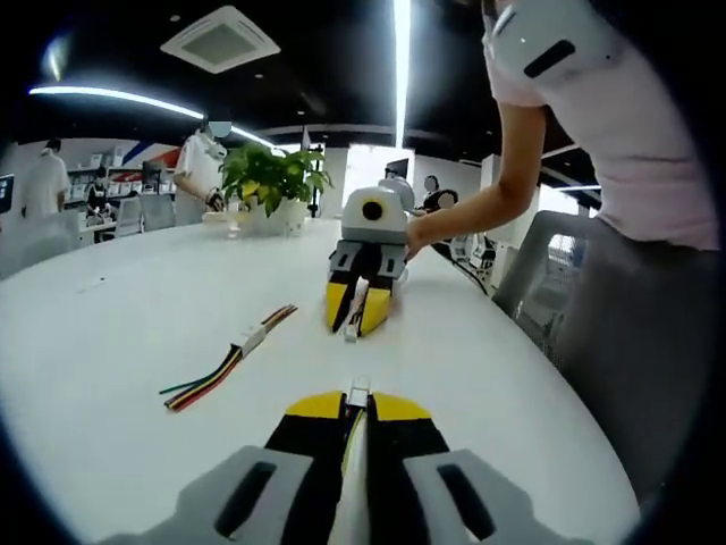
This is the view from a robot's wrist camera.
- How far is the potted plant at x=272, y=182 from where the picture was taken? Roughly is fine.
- About 62 cm
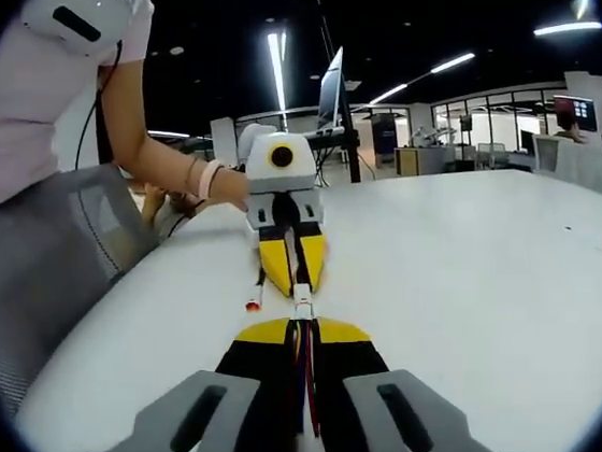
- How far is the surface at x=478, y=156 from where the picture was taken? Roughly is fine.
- About 383 cm
